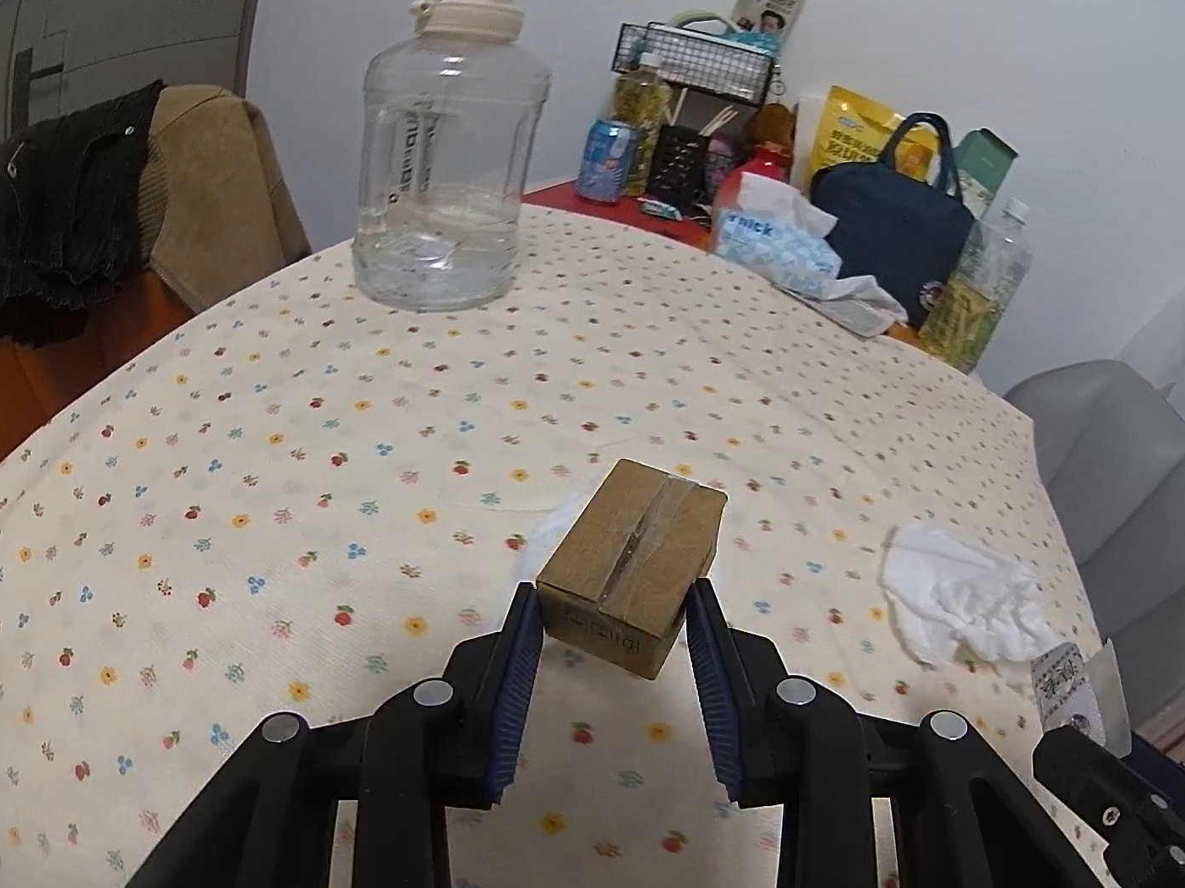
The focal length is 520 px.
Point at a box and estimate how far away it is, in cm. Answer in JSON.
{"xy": [633, 573], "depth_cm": 11.4}
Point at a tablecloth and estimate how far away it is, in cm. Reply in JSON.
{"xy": [274, 465], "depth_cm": 19.5}
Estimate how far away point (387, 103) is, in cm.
23.1
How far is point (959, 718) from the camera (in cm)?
6.3
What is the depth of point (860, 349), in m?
0.457
